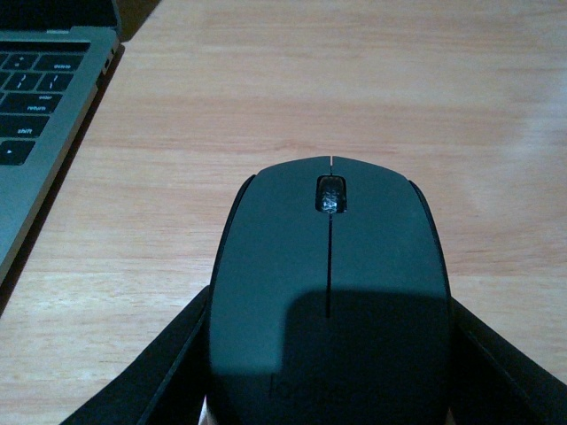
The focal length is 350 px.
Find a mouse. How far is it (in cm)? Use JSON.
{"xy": [330, 325], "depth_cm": 7.5}
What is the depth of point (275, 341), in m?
0.07
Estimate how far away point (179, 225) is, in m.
0.16
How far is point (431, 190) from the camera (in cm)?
17.2
